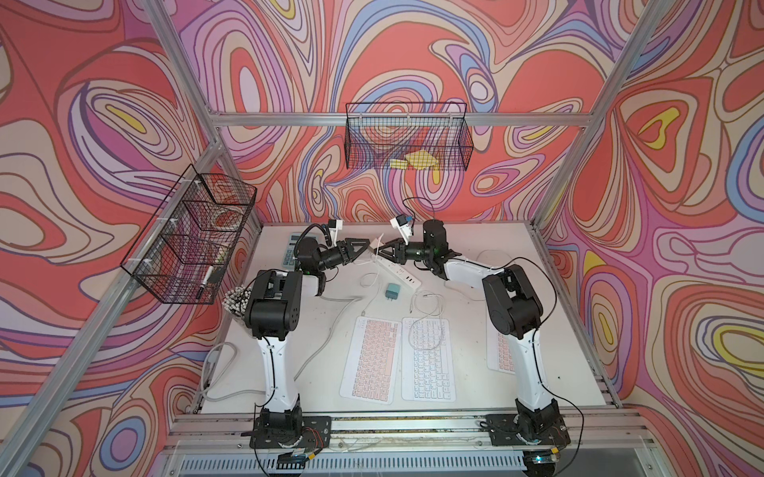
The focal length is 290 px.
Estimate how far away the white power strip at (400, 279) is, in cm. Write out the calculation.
Edges: (380, 279), (420, 279)
Actual size ≈ 14.5 cm
Apparent size = 420 - 380 = 40 px
Distance = focal length × actual size / apparent size = 290 × 14.5 / 40 = 105.1 cm
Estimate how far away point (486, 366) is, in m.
0.863
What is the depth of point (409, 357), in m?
0.874
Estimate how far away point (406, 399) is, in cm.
80.1
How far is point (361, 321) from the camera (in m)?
0.947
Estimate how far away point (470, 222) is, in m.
1.263
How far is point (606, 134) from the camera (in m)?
0.893
